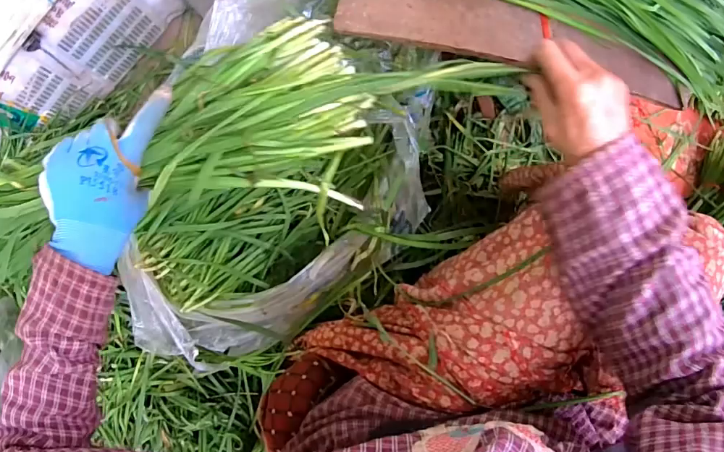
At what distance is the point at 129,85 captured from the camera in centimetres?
92.6

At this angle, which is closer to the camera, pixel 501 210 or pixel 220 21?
pixel 220 21

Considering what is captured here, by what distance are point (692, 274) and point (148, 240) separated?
638mm

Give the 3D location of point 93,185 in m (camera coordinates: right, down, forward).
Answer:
(-0.195, -0.026, 0.281)

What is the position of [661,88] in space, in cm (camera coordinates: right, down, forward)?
(33.7, -13.9, 39.3)

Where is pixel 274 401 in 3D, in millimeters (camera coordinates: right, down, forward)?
(-100, 213, 498)

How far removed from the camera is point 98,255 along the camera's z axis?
0.299 meters

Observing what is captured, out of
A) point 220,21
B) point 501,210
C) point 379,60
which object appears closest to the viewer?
point 220,21

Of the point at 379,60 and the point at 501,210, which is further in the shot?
the point at 501,210

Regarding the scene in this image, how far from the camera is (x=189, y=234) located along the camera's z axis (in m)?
0.578

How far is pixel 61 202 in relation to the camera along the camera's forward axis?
28.2cm

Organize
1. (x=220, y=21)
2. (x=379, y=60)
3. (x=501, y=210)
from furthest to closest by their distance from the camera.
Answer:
(x=501, y=210)
(x=379, y=60)
(x=220, y=21)

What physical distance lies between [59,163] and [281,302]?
0.373 meters

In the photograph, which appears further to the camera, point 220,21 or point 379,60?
point 379,60

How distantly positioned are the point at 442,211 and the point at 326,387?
29.6 cm

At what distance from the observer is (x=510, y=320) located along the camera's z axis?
1.298ft

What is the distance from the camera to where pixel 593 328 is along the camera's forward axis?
360 millimetres

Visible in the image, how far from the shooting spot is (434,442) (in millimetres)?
300

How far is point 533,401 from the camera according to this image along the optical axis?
40.4cm

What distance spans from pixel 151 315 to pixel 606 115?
0.608m

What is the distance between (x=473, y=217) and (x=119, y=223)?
1.615 feet

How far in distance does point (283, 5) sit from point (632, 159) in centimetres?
41.7

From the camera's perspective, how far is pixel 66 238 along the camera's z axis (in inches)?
11.45
